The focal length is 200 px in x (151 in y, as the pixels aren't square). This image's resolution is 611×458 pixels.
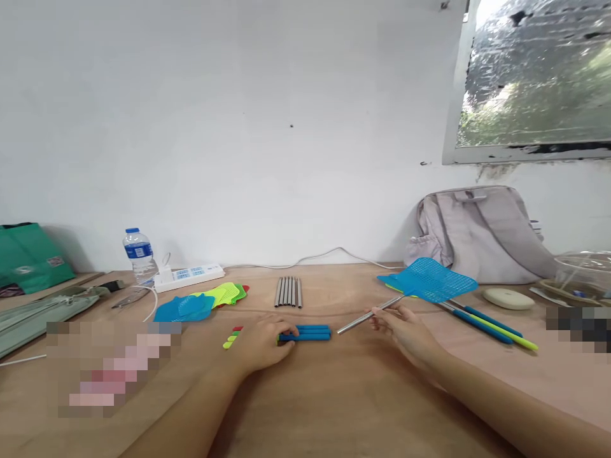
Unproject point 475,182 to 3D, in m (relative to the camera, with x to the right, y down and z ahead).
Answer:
(0.555, -0.204, 0.723)

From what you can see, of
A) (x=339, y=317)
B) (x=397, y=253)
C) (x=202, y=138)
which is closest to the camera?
(x=339, y=317)

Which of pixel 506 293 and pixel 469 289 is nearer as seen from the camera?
pixel 469 289

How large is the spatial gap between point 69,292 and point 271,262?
58.2cm

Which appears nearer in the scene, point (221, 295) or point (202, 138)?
point (221, 295)

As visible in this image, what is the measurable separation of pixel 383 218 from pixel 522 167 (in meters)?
0.493

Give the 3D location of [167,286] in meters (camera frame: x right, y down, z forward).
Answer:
(-0.406, 0.222, 0.558)

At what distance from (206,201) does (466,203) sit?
819 millimetres

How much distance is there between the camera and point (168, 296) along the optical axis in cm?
52.5

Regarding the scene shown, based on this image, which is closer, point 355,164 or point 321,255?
point 355,164

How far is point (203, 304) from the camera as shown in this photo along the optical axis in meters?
0.471

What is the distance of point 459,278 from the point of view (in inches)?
15.38

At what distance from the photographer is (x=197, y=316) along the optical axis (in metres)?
0.427

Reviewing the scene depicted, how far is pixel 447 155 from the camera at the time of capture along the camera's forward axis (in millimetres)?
704

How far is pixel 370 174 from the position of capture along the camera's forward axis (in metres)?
0.669

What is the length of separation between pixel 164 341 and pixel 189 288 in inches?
9.35

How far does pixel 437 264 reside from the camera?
419mm

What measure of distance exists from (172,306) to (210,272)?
7.02 inches

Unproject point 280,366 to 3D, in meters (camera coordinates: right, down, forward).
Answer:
(-0.039, 0.281, 0.308)

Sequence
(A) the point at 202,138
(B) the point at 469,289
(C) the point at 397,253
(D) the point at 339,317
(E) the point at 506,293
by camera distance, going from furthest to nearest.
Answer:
(C) the point at 397,253 > (A) the point at 202,138 > (E) the point at 506,293 > (D) the point at 339,317 > (B) the point at 469,289

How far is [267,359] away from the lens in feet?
0.935

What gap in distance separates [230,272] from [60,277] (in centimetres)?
60.1

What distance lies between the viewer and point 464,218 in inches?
25.82
